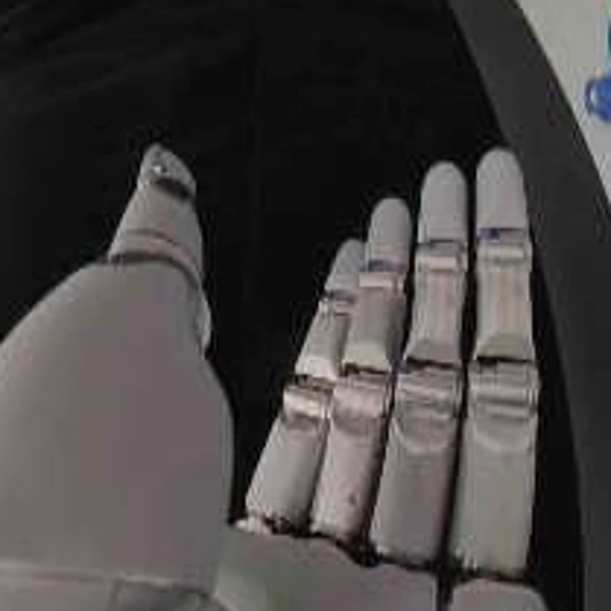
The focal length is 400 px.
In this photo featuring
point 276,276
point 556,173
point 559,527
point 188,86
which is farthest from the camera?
point 188,86

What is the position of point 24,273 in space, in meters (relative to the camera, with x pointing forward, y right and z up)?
(0.840, -0.715, 0.067)

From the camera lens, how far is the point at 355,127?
836 millimetres

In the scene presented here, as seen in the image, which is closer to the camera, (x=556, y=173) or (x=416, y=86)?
(x=556, y=173)

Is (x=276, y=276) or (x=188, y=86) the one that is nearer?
(x=276, y=276)

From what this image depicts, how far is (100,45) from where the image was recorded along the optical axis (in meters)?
1.13

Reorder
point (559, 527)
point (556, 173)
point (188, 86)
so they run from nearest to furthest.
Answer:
point (556, 173), point (559, 527), point (188, 86)

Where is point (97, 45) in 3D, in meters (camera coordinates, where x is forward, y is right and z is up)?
(1.132, -0.697, 0.742)

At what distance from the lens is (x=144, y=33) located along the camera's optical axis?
1.09 m

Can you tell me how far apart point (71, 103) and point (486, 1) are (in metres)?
1.20

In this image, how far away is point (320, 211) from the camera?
2.553 feet

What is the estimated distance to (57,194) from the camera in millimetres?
915

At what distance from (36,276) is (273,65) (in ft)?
2.45

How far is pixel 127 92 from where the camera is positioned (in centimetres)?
100.8

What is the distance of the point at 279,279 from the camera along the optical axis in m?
0.74

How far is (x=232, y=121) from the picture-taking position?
2.935ft

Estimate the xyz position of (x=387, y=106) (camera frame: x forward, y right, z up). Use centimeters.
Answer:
(84.5, 19.2, 35.3)

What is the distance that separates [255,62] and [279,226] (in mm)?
424

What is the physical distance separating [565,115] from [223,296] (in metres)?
0.62

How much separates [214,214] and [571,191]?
0.69m

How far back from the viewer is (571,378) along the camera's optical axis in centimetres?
25.8

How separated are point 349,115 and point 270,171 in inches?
8.18
